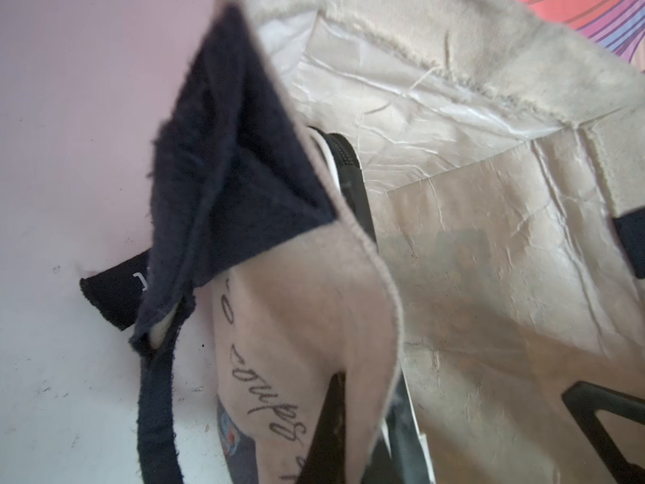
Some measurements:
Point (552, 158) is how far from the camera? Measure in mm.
141 millimeters
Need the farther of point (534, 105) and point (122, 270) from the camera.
Point (122, 270)
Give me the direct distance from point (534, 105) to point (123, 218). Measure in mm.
255 millimeters
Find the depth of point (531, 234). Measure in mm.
176 millimeters
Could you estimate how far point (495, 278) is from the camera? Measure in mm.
219 millimeters
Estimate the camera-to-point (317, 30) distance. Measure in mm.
87 millimeters
